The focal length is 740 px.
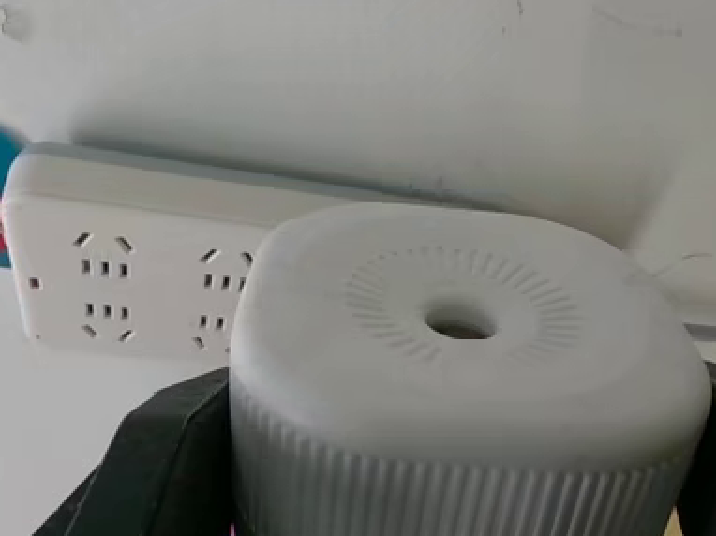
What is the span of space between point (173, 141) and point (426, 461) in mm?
192

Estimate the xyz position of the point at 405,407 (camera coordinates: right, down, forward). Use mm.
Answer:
(5, 14, 73)

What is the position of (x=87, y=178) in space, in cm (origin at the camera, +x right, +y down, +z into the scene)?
(-8.2, -2.7, 22.5)

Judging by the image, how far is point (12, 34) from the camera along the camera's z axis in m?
0.218

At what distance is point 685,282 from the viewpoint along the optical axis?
0.296 meters

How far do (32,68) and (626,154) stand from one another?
0.194m

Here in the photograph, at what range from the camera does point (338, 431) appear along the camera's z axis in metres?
0.072

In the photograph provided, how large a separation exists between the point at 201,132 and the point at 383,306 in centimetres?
16.5

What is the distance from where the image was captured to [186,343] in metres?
0.262

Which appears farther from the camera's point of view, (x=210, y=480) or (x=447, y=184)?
(x=447, y=184)

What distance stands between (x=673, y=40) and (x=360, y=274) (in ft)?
0.560

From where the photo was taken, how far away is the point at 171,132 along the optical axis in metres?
0.239

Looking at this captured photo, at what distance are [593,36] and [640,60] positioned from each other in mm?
19

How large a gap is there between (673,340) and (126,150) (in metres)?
0.200

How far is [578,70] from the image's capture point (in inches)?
9.02

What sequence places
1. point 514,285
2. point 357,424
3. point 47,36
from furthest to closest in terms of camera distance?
point 47,36 → point 514,285 → point 357,424

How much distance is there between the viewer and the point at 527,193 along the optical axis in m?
0.262

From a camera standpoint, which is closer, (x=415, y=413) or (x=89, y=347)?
(x=415, y=413)

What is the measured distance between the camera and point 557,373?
0.080 m

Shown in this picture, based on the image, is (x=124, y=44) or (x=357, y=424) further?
(x=124, y=44)

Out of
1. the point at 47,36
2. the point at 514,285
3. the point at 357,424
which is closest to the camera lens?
the point at 357,424

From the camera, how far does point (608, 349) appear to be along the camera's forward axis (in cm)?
8.5

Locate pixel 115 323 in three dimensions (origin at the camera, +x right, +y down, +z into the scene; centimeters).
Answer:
(-8.4, 1.9, 25.4)
